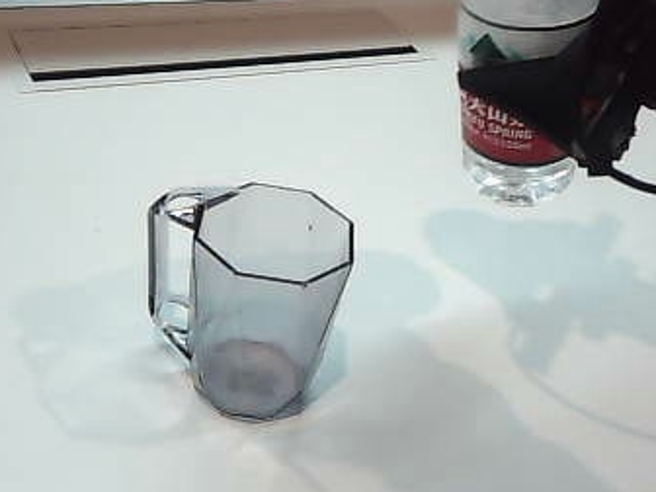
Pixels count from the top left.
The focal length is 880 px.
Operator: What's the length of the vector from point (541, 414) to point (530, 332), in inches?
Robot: The straight-line distance between point (541, 414) and point (530, 332) is 2.8 in.
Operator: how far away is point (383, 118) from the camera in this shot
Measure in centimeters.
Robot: The camera is separated from point (383, 118) by 76.6 cm.
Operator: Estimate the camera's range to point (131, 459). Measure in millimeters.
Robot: Point (131, 459) lies at roughly 437 mm from the camera.
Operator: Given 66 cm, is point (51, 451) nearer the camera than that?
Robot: yes
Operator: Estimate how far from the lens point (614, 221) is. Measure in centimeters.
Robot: Point (614, 221) lies at roughly 68.9 cm from the camera.
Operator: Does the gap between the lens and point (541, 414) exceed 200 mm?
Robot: yes
